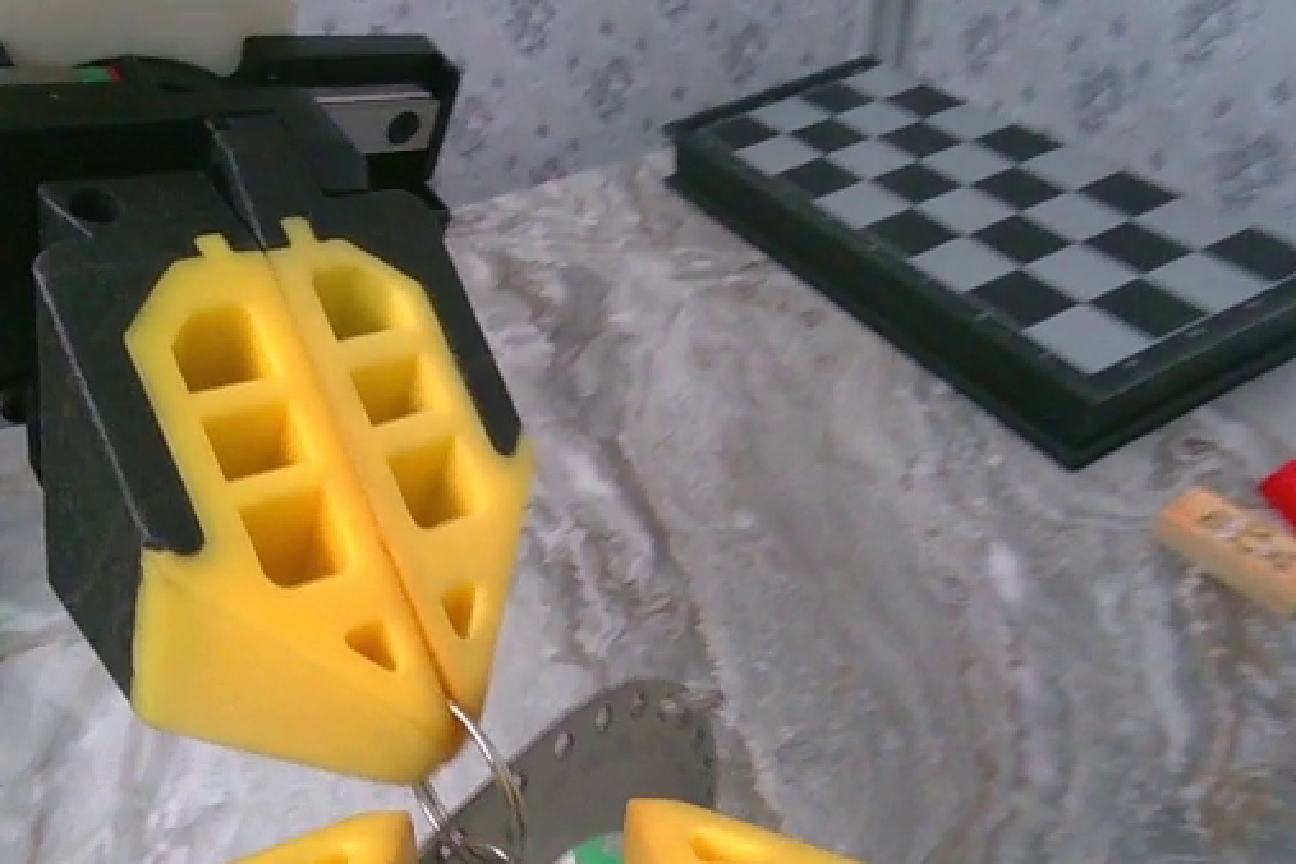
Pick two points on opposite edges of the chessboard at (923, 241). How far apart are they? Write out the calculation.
Physical span ~ 36.5 cm
Edges: (669, 131), (1244, 380)
Span in the image = sqrt((1244 - 669)**2 + (380 - 131)**2) = 627 px
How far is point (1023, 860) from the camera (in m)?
0.343
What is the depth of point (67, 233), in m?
0.114
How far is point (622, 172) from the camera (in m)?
0.727
